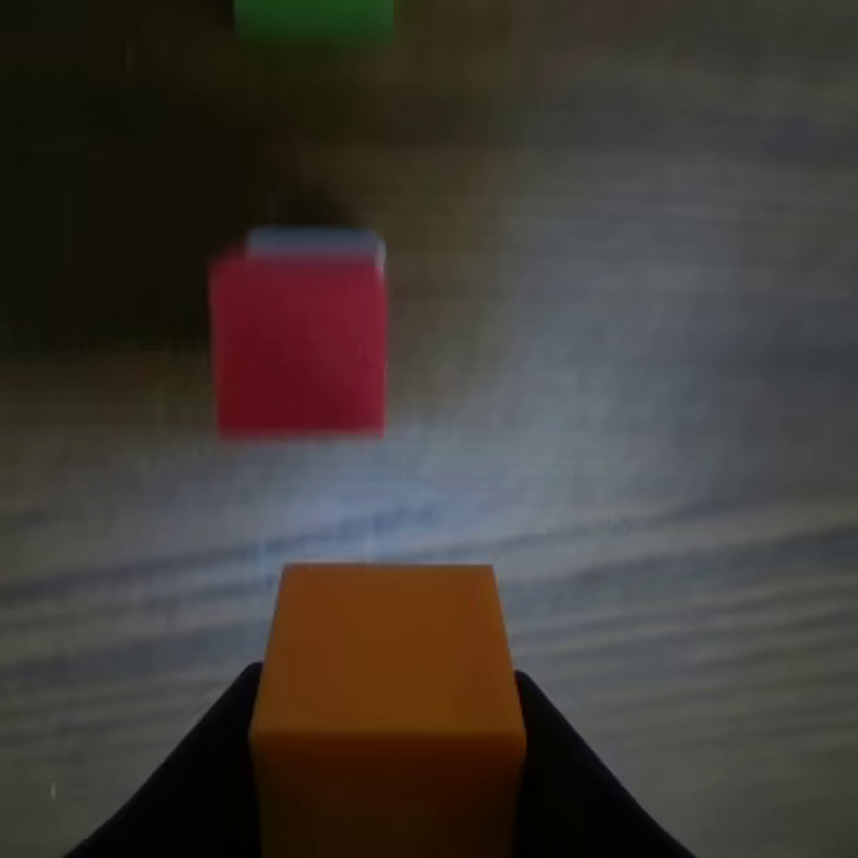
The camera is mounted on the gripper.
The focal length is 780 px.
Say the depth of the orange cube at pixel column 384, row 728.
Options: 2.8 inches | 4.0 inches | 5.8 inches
2.8 inches
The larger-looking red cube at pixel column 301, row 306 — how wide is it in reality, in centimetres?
2.4 centimetres
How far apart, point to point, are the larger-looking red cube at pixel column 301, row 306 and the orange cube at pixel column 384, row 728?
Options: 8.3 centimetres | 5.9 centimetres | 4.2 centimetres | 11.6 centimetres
5.9 centimetres
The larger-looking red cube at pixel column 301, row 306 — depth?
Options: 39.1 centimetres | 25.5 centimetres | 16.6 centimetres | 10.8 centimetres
10.8 centimetres
